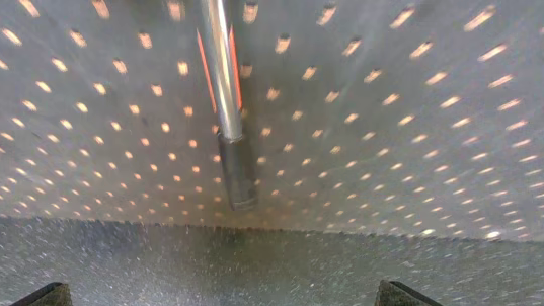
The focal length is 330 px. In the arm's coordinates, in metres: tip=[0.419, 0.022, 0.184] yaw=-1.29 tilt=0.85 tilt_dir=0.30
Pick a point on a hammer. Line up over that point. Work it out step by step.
Hammer: pixel (228, 111)
Spot straight below the gripper: (229, 299)
Error right in the picture ≈ 0.000 m
Error up in the picture ≈ 0.076 m
Picture right, in the arm's axes = (cos(yaw), sin(yaw)) = (cos(-1.29), sin(-1.29)) = (0.277, -0.961)
Picture up, in the arm's axes = (-sin(yaw), cos(yaw)) = (0.961, 0.277)
Move = error right * picture right + error up * picture up = 0.000 * (0.277, -0.961) + 0.076 * (0.961, 0.277) = (0.073, 0.021) m
Goal = tip + move = (0.419, 0.022) + (0.073, 0.021) = (0.492, 0.043) m
Distance to move = sqrt(0.073^2 + 0.021^2) = 0.076 m
Lined up to begin with (within 0.02 m)? 0.076 >= 0.02, so no
